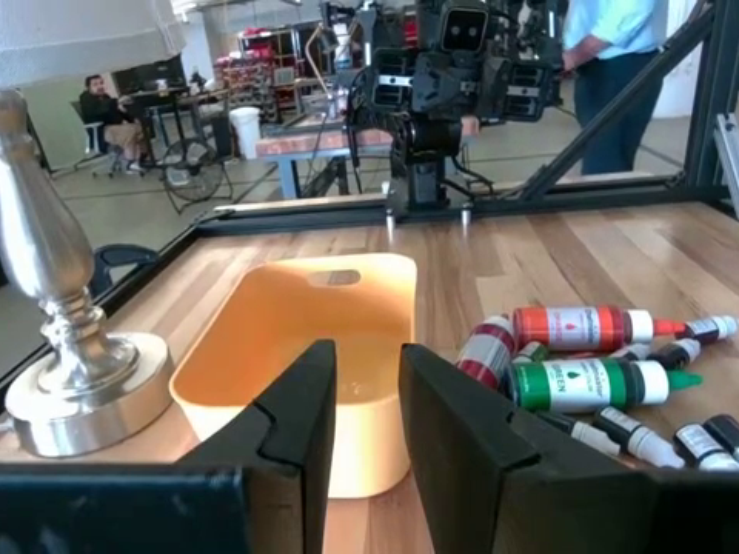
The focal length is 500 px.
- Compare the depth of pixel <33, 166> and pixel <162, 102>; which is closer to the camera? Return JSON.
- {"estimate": "pixel <33, 166>"}
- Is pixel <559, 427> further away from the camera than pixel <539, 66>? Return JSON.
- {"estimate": false}
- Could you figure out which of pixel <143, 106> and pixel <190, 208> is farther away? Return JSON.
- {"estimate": "pixel <143, 106>"}
